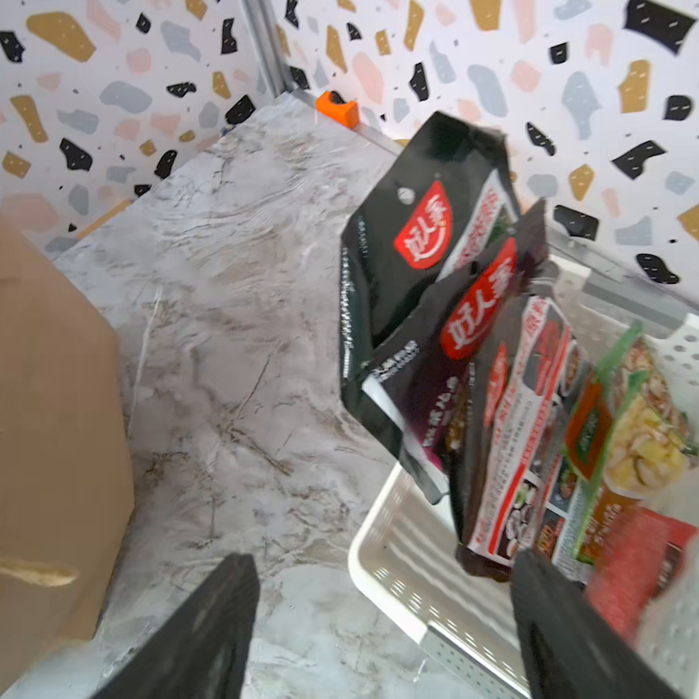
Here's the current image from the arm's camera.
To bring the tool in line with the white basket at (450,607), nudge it right.
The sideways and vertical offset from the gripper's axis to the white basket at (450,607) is 49 mm right and 221 mm down.
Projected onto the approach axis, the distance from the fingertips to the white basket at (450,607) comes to 129 mm.
